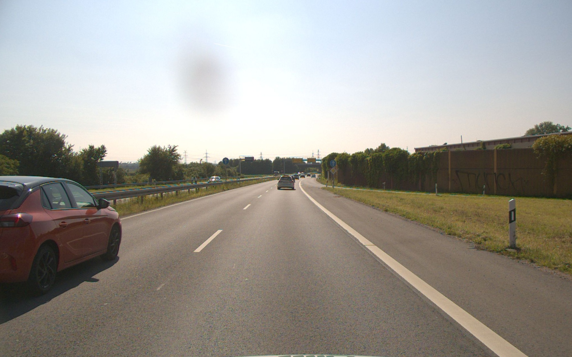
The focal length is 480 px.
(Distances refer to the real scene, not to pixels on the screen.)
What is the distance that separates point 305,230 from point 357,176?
62.5 meters

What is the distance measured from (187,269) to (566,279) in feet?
19.3

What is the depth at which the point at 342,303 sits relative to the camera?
593 cm

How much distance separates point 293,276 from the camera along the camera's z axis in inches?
292

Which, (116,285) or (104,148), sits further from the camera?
(104,148)

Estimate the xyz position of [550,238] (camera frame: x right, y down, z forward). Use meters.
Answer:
(7.41, 1.60, 13.49)

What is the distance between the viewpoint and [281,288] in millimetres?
6584

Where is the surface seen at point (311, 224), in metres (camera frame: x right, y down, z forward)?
(0.81, 1.38, 15.23)

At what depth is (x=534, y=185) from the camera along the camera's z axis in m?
46.4

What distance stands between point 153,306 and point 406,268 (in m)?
4.37

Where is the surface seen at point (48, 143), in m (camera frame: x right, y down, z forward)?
(-32.25, -4.57, 65.94)

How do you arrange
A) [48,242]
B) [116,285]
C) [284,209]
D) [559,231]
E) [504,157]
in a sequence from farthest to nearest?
[504,157]
[284,209]
[559,231]
[116,285]
[48,242]

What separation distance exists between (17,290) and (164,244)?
520cm

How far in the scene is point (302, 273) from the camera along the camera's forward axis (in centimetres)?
754

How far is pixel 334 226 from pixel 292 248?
14.8ft

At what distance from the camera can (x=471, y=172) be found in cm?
5168

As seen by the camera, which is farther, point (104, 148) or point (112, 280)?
point (104, 148)

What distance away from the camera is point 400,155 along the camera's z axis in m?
61.6

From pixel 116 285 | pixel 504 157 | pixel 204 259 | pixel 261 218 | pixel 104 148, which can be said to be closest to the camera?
pixel 116 285

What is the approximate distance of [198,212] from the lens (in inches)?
762

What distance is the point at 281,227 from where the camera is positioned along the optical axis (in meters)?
14.1

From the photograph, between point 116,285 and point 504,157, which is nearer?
point 116,285

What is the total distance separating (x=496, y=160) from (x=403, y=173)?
1391 cm
